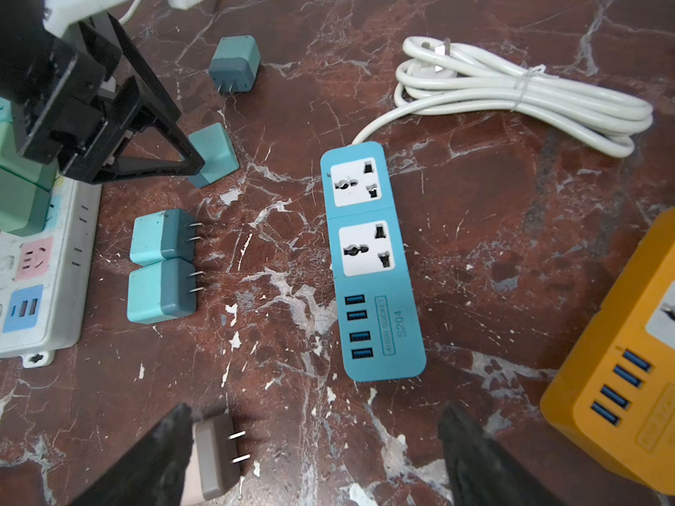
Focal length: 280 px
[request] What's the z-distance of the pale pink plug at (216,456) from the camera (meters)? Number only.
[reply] 0.172
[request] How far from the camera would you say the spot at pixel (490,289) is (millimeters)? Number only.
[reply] 211
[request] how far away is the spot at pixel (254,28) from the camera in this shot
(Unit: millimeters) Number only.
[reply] 331
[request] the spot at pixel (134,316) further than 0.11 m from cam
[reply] Yes.
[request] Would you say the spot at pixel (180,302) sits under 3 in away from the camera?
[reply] No.
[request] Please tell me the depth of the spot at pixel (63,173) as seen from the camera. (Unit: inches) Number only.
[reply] 6.2
